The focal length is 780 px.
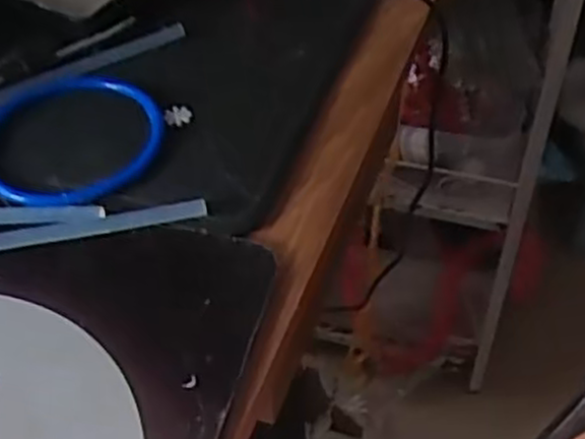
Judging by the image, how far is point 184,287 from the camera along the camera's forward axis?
33.0cm

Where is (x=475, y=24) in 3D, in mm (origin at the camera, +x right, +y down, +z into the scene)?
(208, -220, 888)

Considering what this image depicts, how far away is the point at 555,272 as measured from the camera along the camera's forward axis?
1218 mm

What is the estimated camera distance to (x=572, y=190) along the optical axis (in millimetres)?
1135

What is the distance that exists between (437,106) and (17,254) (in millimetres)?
574

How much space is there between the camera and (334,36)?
1.488 feet

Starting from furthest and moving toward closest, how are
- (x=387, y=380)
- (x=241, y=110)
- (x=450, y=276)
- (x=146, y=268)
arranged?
(x=387, y=380) → (x=450, y=276) → (x=241, y=110) → (x=146, y=268)

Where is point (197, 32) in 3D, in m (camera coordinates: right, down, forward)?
(-0.052, -0.103, 0.444)

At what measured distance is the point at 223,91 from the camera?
1.407ft

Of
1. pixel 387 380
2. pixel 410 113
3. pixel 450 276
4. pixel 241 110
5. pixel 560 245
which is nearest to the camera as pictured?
pixel 241 110

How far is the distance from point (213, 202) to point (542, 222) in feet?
2.982

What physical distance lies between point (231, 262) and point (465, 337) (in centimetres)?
75.8

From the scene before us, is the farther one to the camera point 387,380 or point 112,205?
point 387,380

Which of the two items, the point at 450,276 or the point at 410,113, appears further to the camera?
the point at 450,276

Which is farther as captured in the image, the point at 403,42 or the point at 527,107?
the point at 527,107

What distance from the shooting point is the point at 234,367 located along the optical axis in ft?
0.985

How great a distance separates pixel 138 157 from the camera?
37.9 centimetres

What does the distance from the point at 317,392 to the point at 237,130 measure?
0.540 meters

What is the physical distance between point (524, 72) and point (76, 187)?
0.603 m

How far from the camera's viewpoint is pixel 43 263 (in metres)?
0.338

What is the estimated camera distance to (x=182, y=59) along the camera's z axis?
1.436 ft

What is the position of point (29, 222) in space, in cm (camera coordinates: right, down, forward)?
(-11.5, 0.1, 35.4)

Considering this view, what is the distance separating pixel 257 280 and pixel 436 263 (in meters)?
0.648
